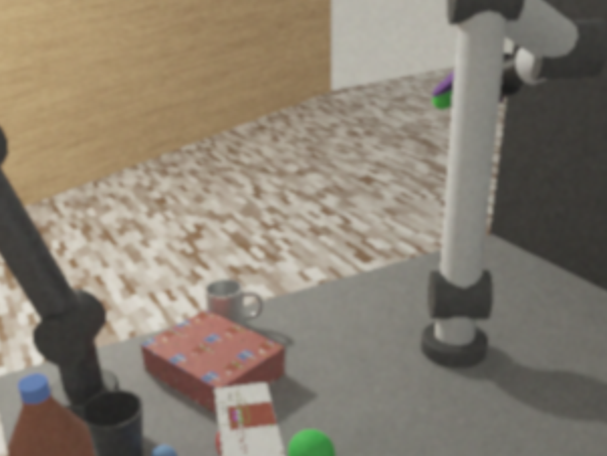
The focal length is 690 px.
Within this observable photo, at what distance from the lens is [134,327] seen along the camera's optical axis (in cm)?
275.3

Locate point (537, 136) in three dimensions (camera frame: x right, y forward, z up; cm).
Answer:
(46.5, 150.6, 17.7)

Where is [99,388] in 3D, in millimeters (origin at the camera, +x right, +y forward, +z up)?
(-337, 1084, -265)

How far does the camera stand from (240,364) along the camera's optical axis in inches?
43.76

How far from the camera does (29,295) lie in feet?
3.262

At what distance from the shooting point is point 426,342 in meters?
1.211

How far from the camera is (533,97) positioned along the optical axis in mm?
1497

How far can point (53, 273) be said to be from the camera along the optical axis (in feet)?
3.275

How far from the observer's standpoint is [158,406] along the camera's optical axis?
3.606 ft

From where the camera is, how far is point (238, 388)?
79.4 cm

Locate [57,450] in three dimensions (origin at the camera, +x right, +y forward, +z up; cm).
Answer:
(-25.0, 65.3, -22.6)

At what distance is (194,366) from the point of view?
1.107m
